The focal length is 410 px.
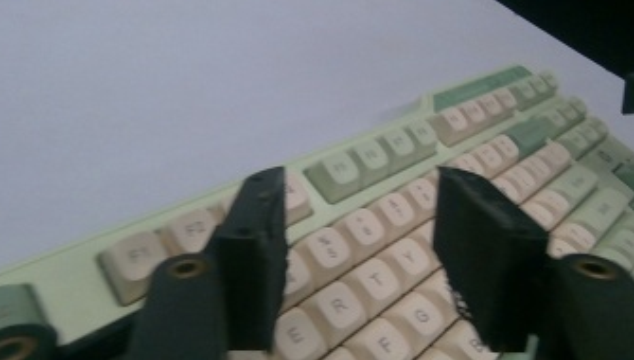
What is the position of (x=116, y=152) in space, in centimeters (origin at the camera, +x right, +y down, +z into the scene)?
(-9.3, -1.3, 19.1)

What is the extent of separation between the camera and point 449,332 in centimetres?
14.3

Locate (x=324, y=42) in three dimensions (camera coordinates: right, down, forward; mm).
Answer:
(6, -104, 315)

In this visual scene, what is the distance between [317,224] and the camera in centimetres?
15.4

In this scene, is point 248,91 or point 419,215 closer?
point 419,215

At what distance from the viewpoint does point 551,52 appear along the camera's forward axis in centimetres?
43.2

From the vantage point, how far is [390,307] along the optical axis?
5.63 inches

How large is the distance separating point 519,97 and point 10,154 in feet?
0.89

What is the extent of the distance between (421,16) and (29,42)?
0.33m

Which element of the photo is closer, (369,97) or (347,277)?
(347,277)

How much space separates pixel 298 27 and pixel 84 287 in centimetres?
25.9

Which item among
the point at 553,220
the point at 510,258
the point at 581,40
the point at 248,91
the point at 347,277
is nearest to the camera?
the point at 510,258

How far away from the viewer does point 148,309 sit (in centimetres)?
6.4

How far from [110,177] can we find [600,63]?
1.880 feet

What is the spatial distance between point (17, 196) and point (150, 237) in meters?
0.08

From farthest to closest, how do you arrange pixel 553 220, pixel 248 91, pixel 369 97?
pixel 369 97 → pixel 248 91 → pixel 553 220

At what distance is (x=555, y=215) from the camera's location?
0.19m

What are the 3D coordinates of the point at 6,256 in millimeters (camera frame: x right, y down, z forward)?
(-112, 28, 145)

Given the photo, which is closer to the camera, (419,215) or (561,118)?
(419,215)

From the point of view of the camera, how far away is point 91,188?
174 mm

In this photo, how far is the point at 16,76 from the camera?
0.684 ft

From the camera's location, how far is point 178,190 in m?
0.18
